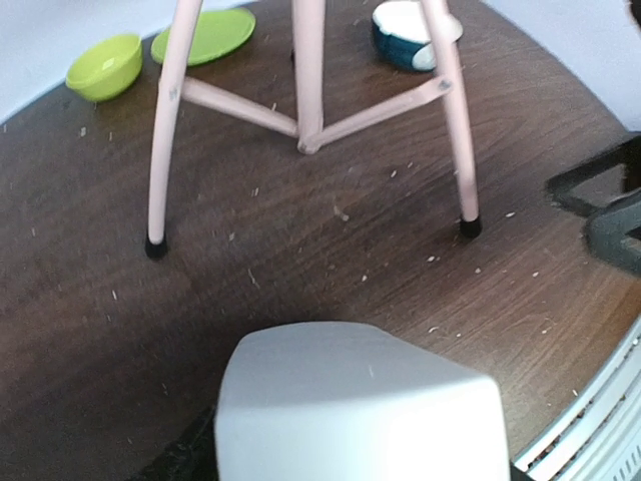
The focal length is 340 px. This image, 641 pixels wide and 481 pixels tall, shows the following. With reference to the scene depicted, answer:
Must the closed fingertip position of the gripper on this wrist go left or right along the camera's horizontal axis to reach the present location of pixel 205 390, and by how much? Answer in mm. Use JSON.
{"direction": "left", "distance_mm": 95}

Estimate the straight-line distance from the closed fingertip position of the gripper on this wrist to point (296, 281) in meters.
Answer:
0.181

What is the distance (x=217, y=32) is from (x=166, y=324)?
1.326 feet

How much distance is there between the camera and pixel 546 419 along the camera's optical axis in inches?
8.89

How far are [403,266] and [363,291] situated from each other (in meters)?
0.041

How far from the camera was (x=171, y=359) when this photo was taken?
240 mm

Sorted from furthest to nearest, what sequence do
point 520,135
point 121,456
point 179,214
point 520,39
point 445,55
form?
point 520,39 → point 520,135 → point 179,214 → point 121,456 → point 445,55

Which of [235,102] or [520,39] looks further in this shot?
[520,39]

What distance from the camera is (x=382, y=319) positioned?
26.0 cm

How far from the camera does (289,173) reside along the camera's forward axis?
310 mm

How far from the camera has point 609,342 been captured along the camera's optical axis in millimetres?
252

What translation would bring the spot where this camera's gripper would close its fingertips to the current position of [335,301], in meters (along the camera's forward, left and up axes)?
(0.171, -0.003, 0.013)

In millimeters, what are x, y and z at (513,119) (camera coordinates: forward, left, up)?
(359, -231, 164)

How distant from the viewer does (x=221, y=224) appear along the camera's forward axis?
0.942 feet

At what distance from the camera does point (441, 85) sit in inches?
6.79

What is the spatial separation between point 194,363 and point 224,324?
0.131ft

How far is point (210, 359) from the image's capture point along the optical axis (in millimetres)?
242

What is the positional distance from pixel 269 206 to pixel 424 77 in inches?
10.32

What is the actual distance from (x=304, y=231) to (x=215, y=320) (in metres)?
0.104

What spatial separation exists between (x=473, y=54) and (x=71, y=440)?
665mm

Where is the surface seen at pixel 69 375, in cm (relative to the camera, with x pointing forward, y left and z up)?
(22.5, 23.1, -11.1)

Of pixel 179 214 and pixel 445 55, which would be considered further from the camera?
pixel 179 214

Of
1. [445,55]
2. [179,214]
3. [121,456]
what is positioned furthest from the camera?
[179,214]

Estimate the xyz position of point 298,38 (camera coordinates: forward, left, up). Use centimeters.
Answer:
(18.5, 1.9, 13.4)

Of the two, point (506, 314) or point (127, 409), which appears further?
point (506, 314)

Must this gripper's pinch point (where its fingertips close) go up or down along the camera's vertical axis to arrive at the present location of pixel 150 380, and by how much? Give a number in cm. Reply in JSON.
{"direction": "down", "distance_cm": 5.1}

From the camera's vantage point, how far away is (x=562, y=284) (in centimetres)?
27.5
